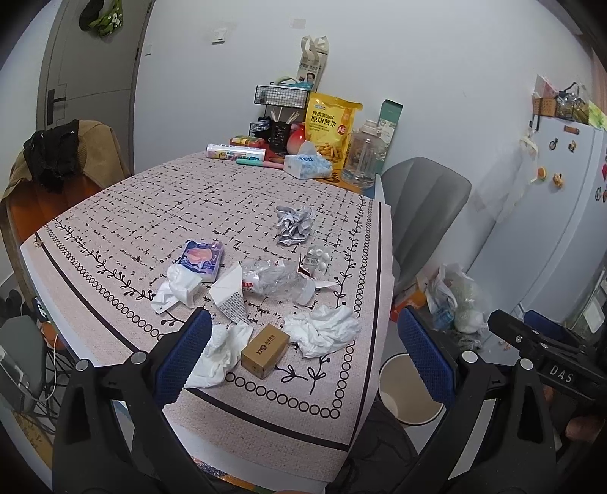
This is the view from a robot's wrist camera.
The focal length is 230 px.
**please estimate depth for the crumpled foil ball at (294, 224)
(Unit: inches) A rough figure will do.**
15

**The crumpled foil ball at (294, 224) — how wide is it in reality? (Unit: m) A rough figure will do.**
0.06

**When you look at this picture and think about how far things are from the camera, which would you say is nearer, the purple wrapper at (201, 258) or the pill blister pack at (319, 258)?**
purple wrapper

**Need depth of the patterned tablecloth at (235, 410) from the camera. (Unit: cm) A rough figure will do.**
17

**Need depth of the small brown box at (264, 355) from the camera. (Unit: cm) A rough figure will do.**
19

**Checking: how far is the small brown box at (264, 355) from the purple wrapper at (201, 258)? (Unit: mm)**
163

